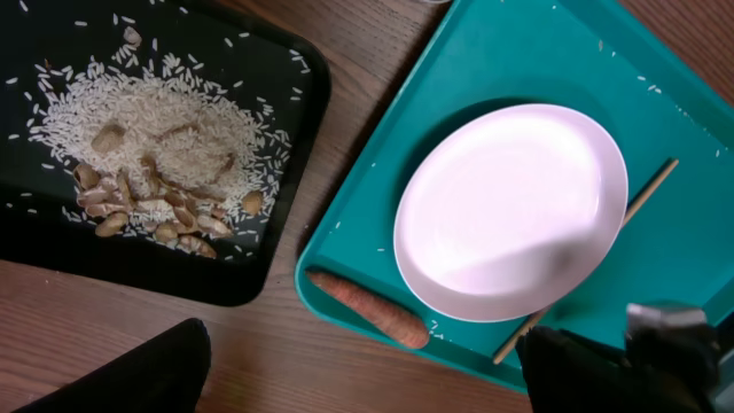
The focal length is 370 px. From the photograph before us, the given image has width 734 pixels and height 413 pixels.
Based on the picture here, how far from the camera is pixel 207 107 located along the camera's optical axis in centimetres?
23.8

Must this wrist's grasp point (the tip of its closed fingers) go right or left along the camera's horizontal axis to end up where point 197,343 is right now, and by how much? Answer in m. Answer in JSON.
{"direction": "left", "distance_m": 0.041}

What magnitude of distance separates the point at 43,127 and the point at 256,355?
23.6 cm

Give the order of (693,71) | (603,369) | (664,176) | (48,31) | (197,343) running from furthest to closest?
1. (664,176)
2. (693,71)
3. (48,31)
4. (197,343)
5. (603,369)

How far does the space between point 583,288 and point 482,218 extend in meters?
0.14

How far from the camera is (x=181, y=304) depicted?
30.5cm

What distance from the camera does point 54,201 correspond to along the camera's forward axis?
25.4 cm

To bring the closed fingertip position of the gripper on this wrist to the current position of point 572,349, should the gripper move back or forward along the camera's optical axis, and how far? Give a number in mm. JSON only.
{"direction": "back", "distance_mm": 19}

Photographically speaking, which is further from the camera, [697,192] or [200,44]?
[697,192]

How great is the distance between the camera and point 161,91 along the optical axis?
23.1 cm

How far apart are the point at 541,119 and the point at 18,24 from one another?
331 mm

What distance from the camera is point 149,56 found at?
224mm

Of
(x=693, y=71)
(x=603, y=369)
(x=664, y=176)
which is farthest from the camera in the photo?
(x=664, y=176)

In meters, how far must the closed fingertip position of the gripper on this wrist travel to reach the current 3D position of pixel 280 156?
0.19

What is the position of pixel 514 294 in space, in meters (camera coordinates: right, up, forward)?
(0.131, -0.078, 0.334)

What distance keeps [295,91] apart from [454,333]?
261 mm

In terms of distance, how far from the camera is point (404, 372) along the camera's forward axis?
372 millimetres

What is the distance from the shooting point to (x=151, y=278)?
0.874 ft

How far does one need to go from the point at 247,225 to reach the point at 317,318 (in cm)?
10.8

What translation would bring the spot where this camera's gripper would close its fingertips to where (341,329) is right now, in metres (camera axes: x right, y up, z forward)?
(-0.024, -0.077, 0.243)

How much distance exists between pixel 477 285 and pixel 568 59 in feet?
0.62

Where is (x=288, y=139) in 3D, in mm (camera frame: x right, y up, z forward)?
(-55, 47, 257)

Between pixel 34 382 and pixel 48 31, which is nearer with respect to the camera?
pixel 48 31

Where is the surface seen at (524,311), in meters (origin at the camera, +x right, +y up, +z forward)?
(0.139, -0.092, 0.330)

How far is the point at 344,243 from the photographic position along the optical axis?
0.30m

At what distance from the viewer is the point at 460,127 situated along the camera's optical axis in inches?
10.66
